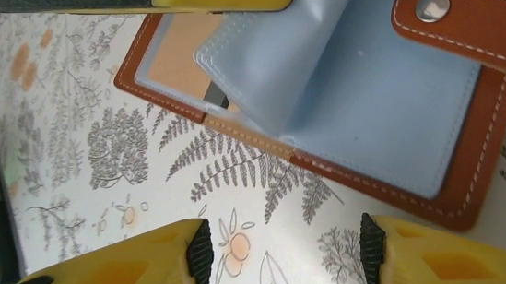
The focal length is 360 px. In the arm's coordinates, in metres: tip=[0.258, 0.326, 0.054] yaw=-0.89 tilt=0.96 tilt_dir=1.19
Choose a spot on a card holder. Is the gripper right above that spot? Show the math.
Card holder: pixel (391, 103)
Going straight down, the gripper lands at: (351, 232)
Gap right in the image ≈ 0.025 m
Gap up in the image ≈ 0.037 m
Image right, in the arm's axes = (cos(yaw), sin(yaw)) = (cos(-0.89), sin(-0.89)) = (0.629, -0.777)
Image up, in the arm's axes = (-sin(yaw), cos(yaw)) = (0.777, 0.629)
Move = gap right · image right + gap up · image up = 0.025 · (0.629, -0.777) + 0.037 · (0.777, 0.629) = (0.044, 0.004) m
Goal = tip + move = (0.258, 0.326) + (0.044, 0.004) = (0.302, 0.330) m
Distance to move = √(0.044² + 0.004²) = 0.044 m
Lined up (within 0.02 m)? 0.044 ≥ 0.02, so no
